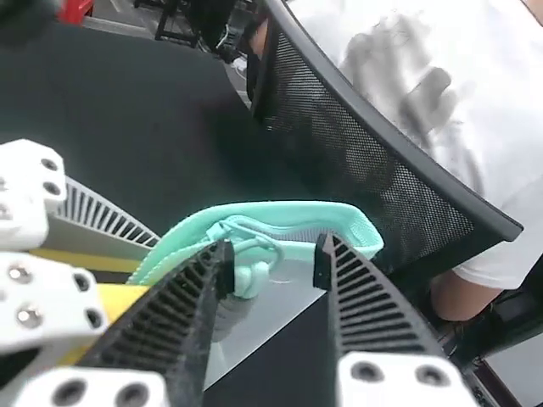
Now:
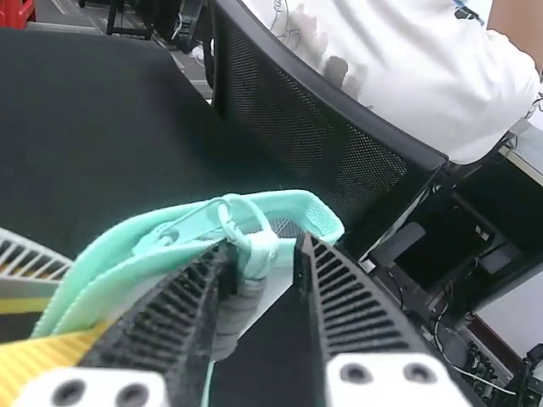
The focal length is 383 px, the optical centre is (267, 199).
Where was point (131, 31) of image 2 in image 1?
[179, 36]
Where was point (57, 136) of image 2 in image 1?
[113, 130]
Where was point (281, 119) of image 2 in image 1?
[320, 139]
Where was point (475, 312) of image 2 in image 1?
[484, 358]
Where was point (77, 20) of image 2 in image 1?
[130, 20]
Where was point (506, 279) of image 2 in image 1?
[520, 329]
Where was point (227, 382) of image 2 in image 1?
[244, 384]
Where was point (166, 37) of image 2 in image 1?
[211, 46]
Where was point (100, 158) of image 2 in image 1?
[150, 156]
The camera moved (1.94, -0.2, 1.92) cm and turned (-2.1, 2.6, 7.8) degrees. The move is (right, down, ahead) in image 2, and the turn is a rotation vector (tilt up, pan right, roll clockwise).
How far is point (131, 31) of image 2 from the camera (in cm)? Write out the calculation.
In image 1: (179, 36)
Lens distortion: small
Corrected for the turn = (179, 36) rotated by (2.1, -2.6, -7.8) degrees = (136, 32)
Disparity in x = 136 − 131 = 5 px, too small to triangulate
Depth ≈ 211.0 cm
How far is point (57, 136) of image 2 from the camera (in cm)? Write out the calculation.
In image 1: (113, 130)
Lens distortion: small
Corrected for the turn = (113, 130) rotated by (2.1, -2.6, -7.8) degrees = (82, 137)
Disparity in x = 82 − 57 = 25 px
Pixels from centre = 82 − 267 = -185 px
Depth = (focal length × move right − pixels from centre × move ahead) ÷ disparity = (383 × 1.94 − (-185) × 1.92) ÷ 25 = (743.02 − (-355.2)) ÷ 25 = 1098.22 ÷ 25 = 43.9 cm
